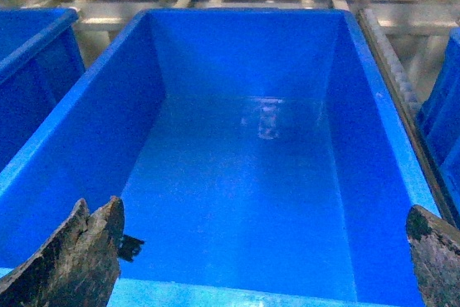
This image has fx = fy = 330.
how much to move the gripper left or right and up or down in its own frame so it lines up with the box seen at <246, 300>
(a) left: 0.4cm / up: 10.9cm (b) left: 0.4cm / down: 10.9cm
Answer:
b
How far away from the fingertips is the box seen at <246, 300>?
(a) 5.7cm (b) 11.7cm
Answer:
b
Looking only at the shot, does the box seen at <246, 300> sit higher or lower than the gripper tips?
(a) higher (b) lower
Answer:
b
